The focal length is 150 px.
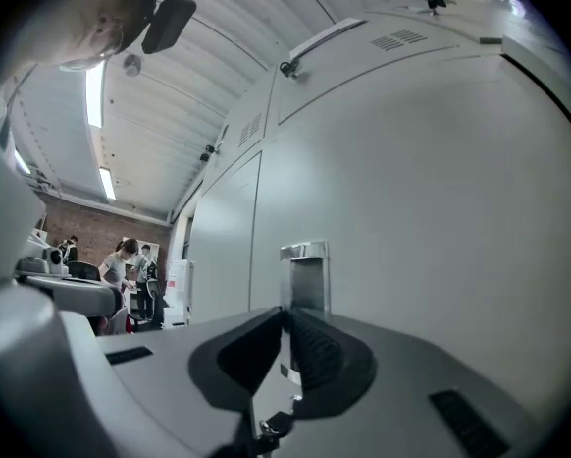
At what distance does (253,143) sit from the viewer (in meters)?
0.22

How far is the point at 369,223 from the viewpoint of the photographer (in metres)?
0.08

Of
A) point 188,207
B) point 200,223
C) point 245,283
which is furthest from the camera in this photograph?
point 188,207

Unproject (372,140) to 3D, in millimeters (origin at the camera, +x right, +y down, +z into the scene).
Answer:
(62, -65, 89)

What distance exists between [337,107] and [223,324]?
201mm

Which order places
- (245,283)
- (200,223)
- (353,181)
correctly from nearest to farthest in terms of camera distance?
(353,181)
(245,283)
(200,223)

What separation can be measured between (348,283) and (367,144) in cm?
9.6

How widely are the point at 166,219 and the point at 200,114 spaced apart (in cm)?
319.2

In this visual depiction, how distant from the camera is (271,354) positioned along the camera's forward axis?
0.09 m

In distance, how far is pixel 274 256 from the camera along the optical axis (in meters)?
0.13

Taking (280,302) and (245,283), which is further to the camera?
(245,283)

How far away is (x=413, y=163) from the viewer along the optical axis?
2.65 inches

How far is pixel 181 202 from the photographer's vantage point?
2921 mm

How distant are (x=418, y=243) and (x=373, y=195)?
0.04 m

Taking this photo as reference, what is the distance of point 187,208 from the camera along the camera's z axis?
297.2 cm

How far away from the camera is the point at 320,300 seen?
10.2 cm

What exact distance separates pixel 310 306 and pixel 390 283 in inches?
2.46

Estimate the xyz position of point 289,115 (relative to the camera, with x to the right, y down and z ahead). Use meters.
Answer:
(0.005, -0.155, 0.174)

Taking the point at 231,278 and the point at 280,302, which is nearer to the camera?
the point at 280,302

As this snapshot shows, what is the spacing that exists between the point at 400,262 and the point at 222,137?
54.8 cm

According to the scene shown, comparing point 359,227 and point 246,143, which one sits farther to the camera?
point 246,143

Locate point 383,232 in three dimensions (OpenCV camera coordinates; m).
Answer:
(0.054, 0.002, 0.073)

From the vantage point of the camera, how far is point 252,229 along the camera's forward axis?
0.520ft
